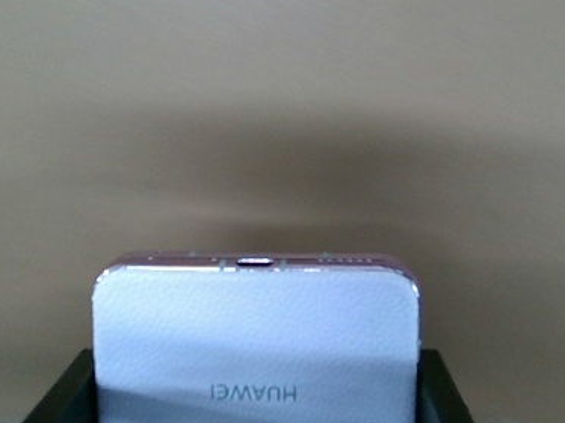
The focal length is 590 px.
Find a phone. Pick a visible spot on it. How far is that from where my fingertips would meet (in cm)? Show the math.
Where the fingertips would meet: pixel (259, 370), depth ~ 16.4 cm
Phone: pixel (256, 375), depth ~ 12.9 cm
Forward = object depth - fingertip depth = 12.9 - 16.4 = -3.5 cm
Right of the fingertips ~ 0.1 cm
Down from the fingertips ~ -1.2 cm
Distance = sqrt(forward**2 + right**2 + down**2) = sqrt((-3.5)**2 + 0.1**2 + (-1.2)**2) = 3.7 cm
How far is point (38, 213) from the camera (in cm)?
22.4
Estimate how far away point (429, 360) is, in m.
0.143
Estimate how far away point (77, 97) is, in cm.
21.6
